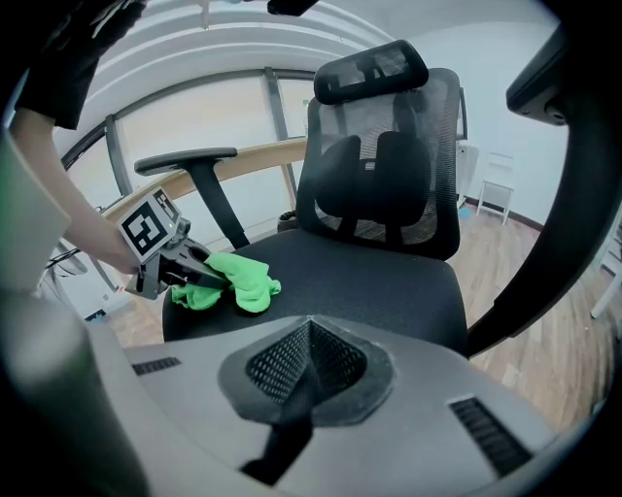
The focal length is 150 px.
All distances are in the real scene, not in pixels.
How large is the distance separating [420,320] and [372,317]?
0.192 ft

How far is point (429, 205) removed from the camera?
10.60 inches

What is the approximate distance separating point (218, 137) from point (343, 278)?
1724 mm

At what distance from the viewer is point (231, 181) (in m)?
1.35

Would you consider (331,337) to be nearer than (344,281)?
Yes

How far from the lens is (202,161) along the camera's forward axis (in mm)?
275

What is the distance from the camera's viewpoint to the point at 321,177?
1.427 feet

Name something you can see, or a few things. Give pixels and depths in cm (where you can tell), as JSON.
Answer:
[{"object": "green cloth", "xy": [233, 281], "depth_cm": 20.9}, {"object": "mesh backrest", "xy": [388, 166]}]

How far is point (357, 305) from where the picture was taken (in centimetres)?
18.9

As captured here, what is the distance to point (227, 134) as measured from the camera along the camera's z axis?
1.15 m

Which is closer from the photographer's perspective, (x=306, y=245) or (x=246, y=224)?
(x=306, y=245)

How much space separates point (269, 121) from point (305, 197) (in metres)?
1.49

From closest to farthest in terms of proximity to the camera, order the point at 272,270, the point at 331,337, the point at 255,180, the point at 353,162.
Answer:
the point at 331,337 → the point at 272,270 → the point at 353,162 → the point at 255,180

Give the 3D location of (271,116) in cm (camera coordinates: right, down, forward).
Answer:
(-42.7, -140.5, 126.5)

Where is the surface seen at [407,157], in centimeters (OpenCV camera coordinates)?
(22.6, -20.7, 27.8)

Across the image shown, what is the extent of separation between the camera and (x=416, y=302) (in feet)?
0.55

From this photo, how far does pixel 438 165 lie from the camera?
23.2 cm

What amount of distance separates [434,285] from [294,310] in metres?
0.22
